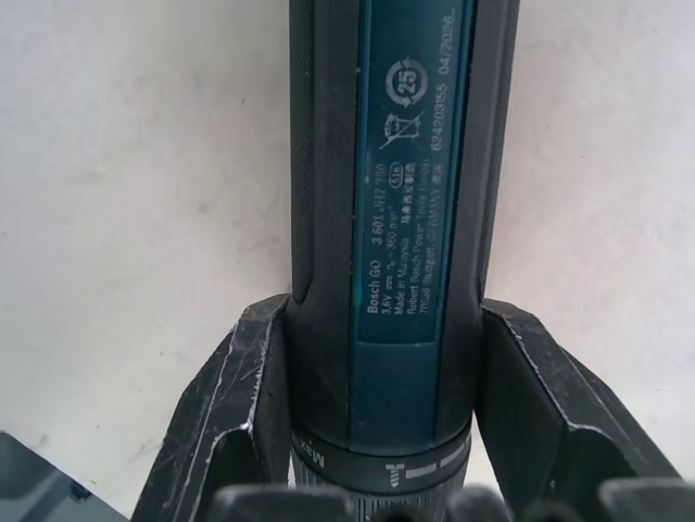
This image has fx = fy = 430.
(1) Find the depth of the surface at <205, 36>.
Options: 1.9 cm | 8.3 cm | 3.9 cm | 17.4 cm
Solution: 8.3 cm
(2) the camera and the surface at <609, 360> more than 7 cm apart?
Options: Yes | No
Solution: Yes
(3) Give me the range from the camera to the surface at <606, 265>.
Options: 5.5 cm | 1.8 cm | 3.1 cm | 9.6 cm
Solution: 9.6 cm
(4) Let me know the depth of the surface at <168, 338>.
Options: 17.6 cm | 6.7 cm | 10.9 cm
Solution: 10.9 cm
